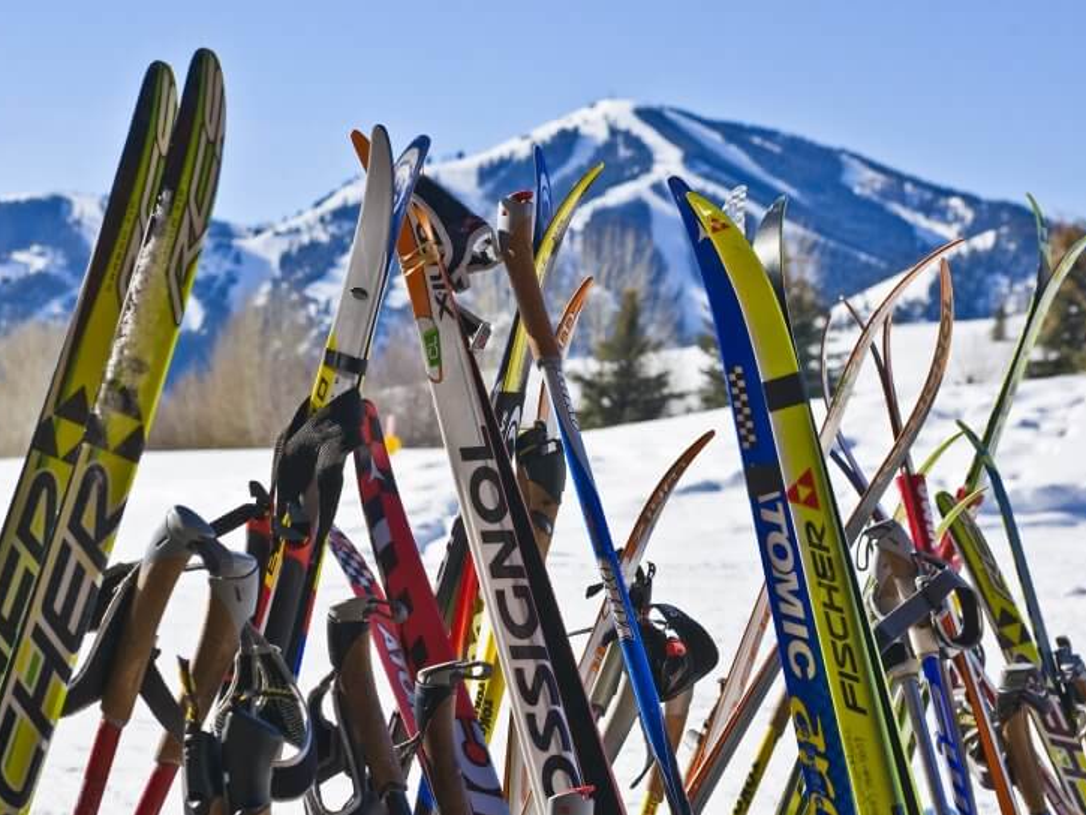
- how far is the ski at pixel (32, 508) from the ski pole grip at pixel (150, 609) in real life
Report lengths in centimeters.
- 19.9 cm.
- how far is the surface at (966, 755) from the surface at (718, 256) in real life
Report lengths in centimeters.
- 65.7 cm.
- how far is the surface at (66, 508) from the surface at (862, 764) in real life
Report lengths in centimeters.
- 81.3 cm.
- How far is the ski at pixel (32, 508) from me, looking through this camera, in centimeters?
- 186.3 cm.
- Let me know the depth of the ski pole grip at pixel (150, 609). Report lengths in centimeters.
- 171.8 cm.
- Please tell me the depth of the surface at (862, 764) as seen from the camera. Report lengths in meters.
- 2.160 m.
